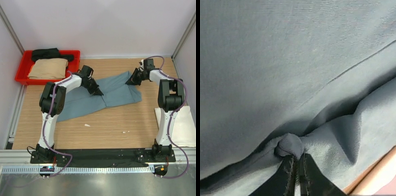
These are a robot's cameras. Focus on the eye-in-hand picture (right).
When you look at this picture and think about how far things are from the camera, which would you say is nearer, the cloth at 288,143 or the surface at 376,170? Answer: cloth at 288,143
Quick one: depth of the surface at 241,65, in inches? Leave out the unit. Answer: 3.8
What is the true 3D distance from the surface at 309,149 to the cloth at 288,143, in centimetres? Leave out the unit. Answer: 2.3
